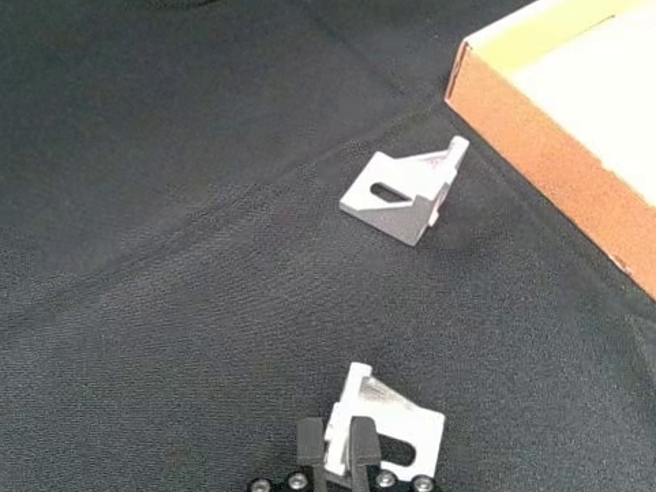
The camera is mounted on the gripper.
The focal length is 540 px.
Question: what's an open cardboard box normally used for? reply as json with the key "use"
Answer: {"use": "holding or storing things"}

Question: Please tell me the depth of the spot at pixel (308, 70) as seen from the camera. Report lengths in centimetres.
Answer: 29.4 centimetres, roughly.

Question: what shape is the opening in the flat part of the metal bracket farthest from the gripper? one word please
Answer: slot

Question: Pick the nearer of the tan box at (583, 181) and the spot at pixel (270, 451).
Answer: That's the spot at pixel (270, 451).

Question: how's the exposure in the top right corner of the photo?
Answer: overexposed, washed out to white

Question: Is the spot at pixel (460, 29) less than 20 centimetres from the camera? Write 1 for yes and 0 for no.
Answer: 0

